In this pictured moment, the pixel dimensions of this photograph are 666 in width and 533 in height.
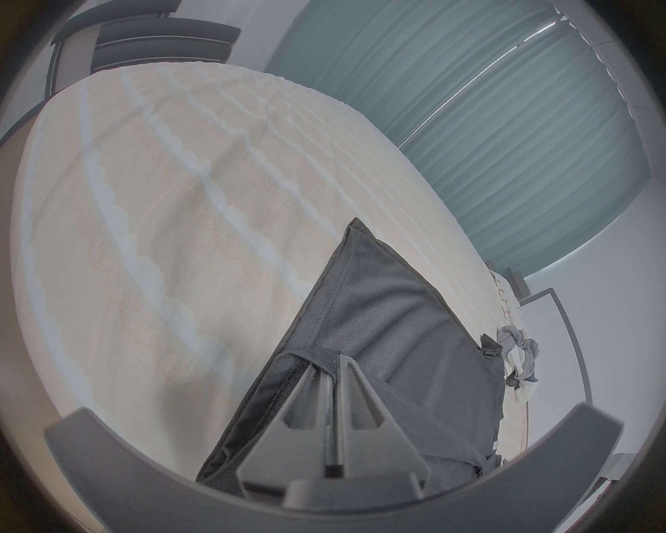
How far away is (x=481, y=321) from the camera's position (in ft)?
1.371

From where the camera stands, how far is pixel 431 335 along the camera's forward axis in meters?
0.207

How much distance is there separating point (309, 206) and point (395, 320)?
0.150m

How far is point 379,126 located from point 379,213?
4.593 ft

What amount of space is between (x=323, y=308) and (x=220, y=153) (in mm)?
179

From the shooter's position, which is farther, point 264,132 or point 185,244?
point 264,132

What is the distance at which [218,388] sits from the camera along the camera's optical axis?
76 mm

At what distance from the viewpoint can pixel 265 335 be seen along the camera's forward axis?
0.107 meters

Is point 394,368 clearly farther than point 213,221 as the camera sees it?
Yes

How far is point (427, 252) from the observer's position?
1.130ft

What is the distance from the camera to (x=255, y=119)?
8.21 inches

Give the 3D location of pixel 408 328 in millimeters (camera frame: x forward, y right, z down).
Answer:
(183, 83, 67)

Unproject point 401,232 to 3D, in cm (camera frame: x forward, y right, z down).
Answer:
(30.4, 12.2, -6.1)

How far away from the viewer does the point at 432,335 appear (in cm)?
20.7

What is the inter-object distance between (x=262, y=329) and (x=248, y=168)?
154 millimetres

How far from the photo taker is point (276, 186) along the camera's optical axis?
0.172 m

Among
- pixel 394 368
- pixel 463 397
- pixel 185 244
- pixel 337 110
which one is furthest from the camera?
pixel 337 110

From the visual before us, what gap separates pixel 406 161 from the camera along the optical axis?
2.832 ft

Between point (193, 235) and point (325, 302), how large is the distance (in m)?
0.108

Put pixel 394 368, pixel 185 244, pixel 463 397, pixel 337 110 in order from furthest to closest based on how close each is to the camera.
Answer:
pixel 337 110
pixel 463 397
pixel 394 368
pixel 185 244

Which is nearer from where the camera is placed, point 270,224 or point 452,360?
point 270,224

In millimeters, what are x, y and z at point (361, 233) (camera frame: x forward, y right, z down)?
(208, 35, -39)

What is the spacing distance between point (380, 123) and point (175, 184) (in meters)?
1.588
